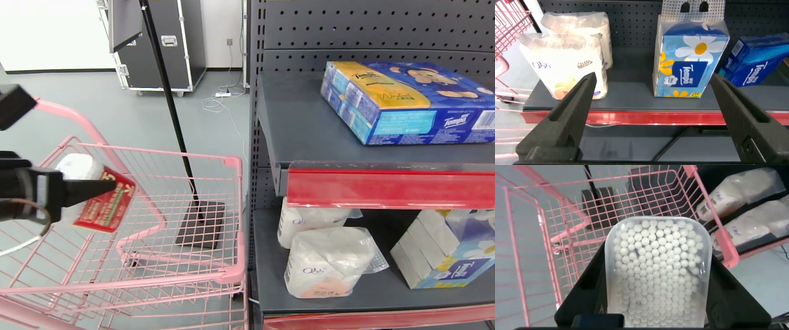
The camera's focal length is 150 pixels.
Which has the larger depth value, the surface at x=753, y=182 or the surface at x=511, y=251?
The surface at x=511, y=251.

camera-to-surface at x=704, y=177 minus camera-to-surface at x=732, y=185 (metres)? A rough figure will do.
0.09 meters.

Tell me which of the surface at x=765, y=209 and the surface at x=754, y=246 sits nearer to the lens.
The surface at x=765, y=209.

